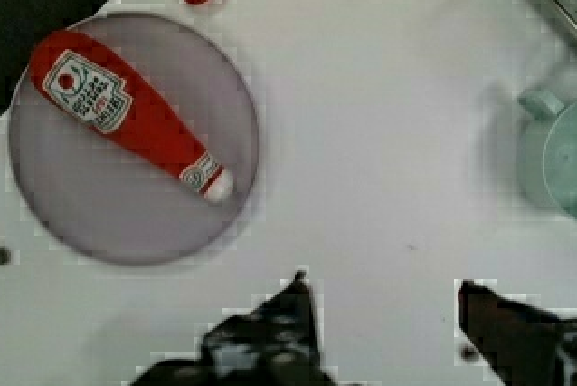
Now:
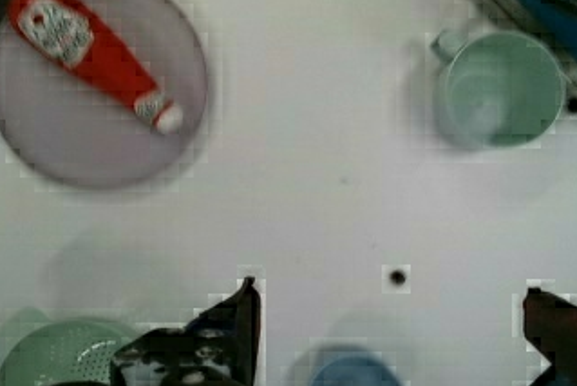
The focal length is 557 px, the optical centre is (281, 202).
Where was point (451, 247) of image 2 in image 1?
[387, 149]
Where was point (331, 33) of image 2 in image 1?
out of view
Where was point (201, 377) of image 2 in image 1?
on the gripper
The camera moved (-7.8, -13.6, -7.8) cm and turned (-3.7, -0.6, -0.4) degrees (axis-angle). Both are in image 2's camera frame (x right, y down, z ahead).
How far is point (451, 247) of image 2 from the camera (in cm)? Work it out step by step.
Match in image 1: (387, 149)
Lens distortion: small
With the camera's turn undone = (387, 149) rotated by (3.7, 0.6, 0.4) degrees = (394, 113)
Disparity in y = 113 - 247 = -134 px
Pixels from centre = 113 - 202 = -89 px
Depth = (focal length · move down - pixels from centre · move ahead) / disparity = (557 · (-13.6) - (-89) · (-7.8)) / (-134) = (-7575.2 - 694.2) / (-134) = -8269.4 / (-134) = 61.7 cm
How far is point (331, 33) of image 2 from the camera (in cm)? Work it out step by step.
Match in image 1: out of view, so can't triangulate
Depth by eye ≈ 60.8 cm
